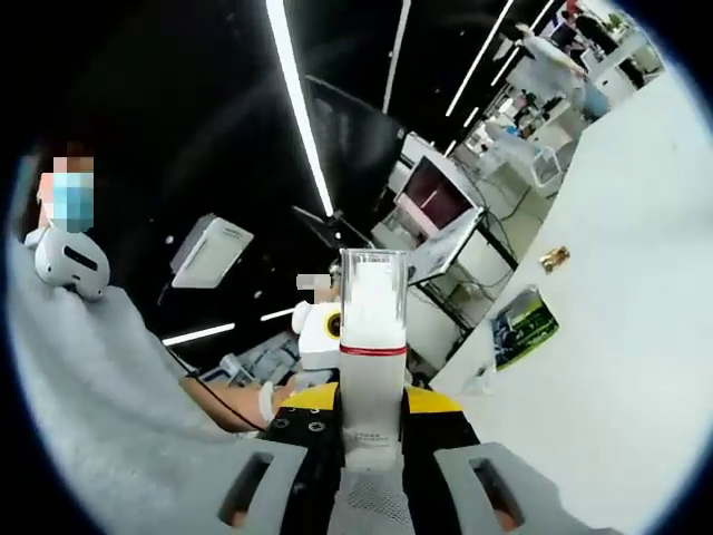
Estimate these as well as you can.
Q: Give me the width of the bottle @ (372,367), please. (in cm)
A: My estimate is 2.7 cm.
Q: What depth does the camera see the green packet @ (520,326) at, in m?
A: It's 0.321 m away.
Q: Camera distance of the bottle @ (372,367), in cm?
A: That's 9.1 cm.
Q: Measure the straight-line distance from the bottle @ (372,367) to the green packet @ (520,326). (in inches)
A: I'd say 13.2 in.
